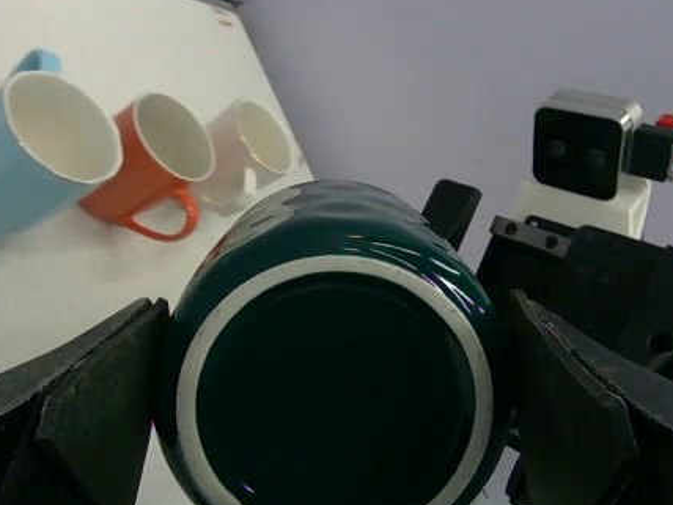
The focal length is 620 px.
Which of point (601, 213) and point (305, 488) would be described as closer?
point (305, 488)

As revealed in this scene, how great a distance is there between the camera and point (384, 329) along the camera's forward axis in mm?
127

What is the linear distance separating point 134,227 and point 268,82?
1.412 ft

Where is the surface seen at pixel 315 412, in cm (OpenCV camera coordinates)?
(-0.4, 3.3, 12.9)

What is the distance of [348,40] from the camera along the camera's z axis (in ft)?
2.902

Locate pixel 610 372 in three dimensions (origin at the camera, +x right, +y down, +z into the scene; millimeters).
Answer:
(40, 18, 89)

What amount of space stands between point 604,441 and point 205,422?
8.2 cm

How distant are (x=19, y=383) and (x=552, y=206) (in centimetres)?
24.8

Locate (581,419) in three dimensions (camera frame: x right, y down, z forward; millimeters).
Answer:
(31, 21, 77)

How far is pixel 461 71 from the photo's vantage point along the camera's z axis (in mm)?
814

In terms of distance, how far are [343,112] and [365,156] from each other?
74mm

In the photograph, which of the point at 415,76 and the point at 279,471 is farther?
the point at 415,76

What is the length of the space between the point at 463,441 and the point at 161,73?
0.648 meters

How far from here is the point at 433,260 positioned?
129 mm

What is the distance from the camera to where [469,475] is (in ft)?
0.430

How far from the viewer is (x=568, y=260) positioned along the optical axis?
0.859 feet

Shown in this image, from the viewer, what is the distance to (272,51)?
0.944 metres

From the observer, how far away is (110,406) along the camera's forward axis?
0.355 ft

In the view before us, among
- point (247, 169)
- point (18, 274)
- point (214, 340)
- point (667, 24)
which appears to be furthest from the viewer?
point (667, 24)

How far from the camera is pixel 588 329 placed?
24.7 centimetres

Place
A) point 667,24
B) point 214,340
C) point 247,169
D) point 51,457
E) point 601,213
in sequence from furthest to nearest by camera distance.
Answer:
1. point 667,24
2. point 247,169
3. point 601,213
4. point 214,340
5. point 51,457

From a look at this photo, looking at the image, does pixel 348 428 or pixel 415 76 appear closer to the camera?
pixel 348 428
